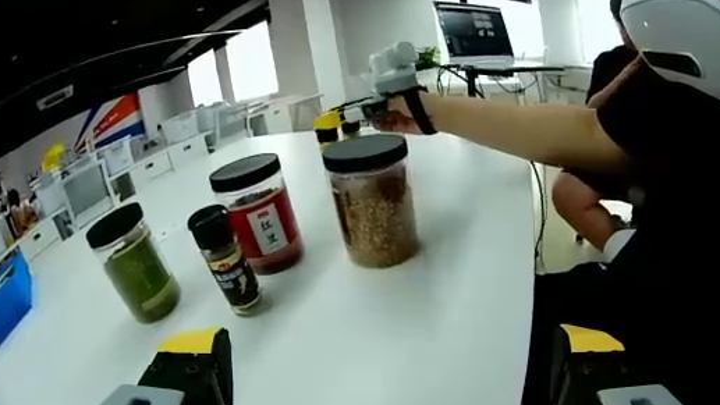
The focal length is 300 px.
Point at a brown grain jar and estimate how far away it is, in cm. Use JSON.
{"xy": [373, 202], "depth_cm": 27.4}
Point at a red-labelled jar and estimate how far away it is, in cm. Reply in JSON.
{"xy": [258, 215], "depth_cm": 28.3}
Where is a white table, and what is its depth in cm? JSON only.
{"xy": [394, 380], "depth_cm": 17.9}
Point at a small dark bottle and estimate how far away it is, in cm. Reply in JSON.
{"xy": [224, 260], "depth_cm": 22.4}
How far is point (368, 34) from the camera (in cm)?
473.5
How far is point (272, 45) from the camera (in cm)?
404.4
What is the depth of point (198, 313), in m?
0.252
